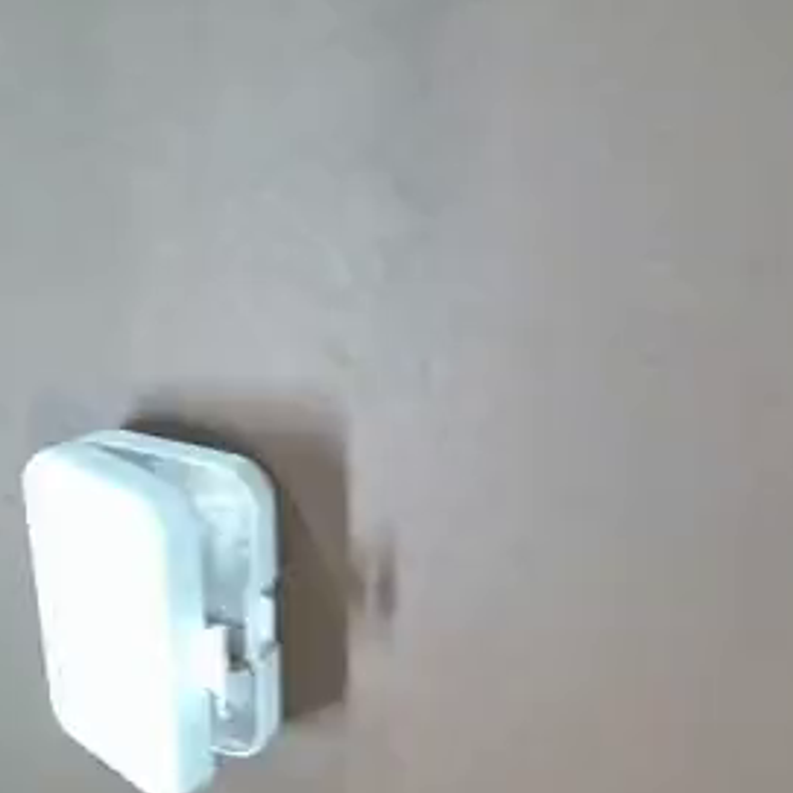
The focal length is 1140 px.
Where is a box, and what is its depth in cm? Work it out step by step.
Pixel: (150, 607)
Edges: (43, 624), (276, 602)
Apparent span = sqrt((276 - 43)^2 + (624 - 602)^2) = 234 px
Real span: about 7.7 cm
Depth = focal length * real span / apparent span = 1140 * 7.7 / 234 = 37.5 cm
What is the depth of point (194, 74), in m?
0.326
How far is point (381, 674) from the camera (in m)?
0.383
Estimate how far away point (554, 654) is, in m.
0.353
